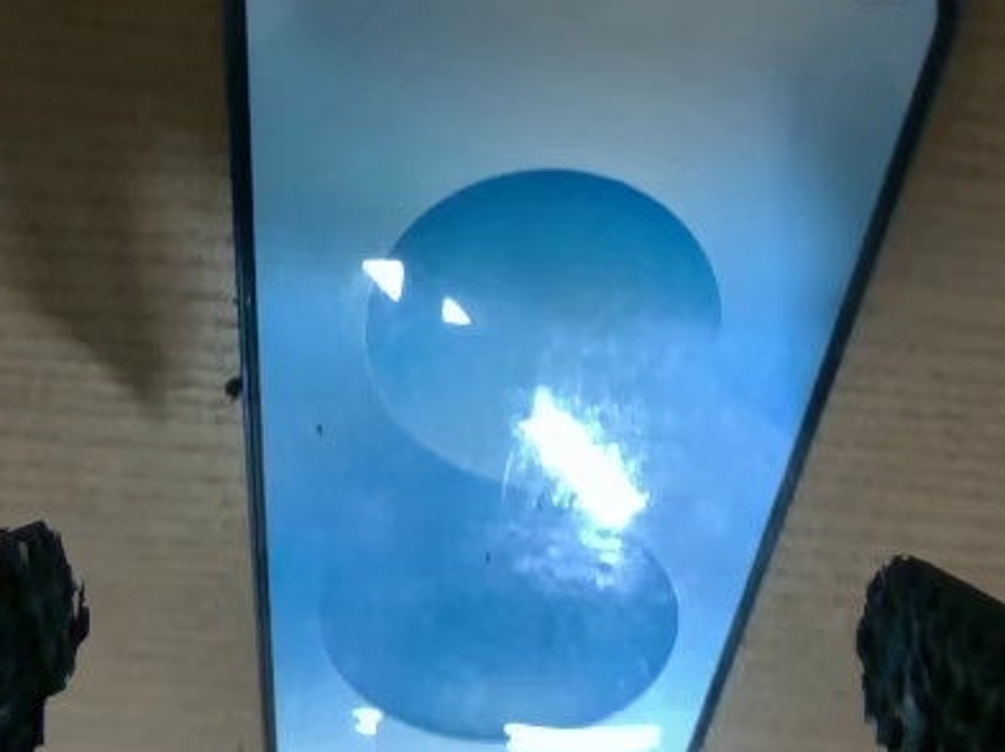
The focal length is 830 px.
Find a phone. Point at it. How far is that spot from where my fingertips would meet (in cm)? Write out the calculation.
Where the fingertips would meet: pixel (457, 606), depth ≈ 9.5 cm
Phone: pixel (576, 93), depth ≈ 9.3 cm
Ahead = object depth - fingertip depth = 9.3 - 9.5 = -0.2 cm
Right of the fingertips ≈ 1.3 cm
Down from the fingertips ≈ -5.8 cm
Total distance = √(ahead² + right² + down²) = √((-0.2)² + 1.3² + (-5.8)²) = 5.9 cm
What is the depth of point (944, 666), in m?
0.081
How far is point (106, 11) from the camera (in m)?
0.095
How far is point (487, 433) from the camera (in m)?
0.114
